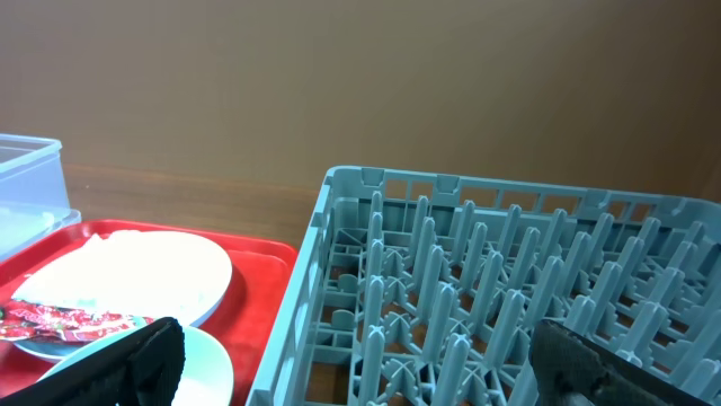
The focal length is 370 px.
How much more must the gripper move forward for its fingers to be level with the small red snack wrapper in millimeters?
148 millimeters.
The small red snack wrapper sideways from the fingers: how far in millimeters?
256 millimeters to the left.
